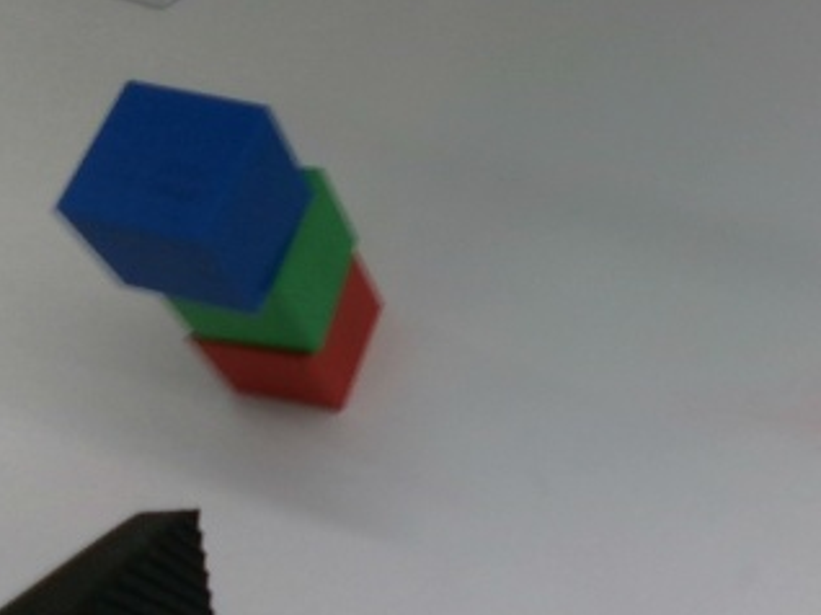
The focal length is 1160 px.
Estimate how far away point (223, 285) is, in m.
0.38
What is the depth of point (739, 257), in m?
0.49
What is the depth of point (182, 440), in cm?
46.7
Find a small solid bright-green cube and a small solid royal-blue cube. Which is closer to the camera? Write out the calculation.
Small solid bright-green cube: at (290, 326), depth ≈ 41.8 cm
Small solid royal-blue cube: at (187, 197), depth ≈ 35.8 cm
Depths: 35.8 < 41.8
Answer: small solid royal-blue cube
